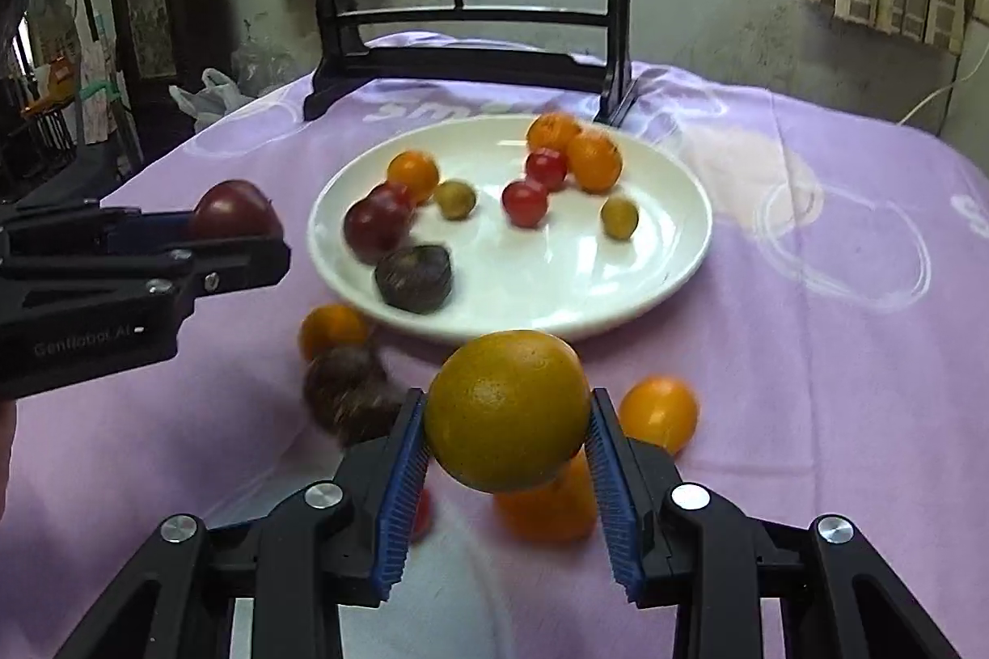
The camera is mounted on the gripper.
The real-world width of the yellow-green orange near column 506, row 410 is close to 4 centimetres.
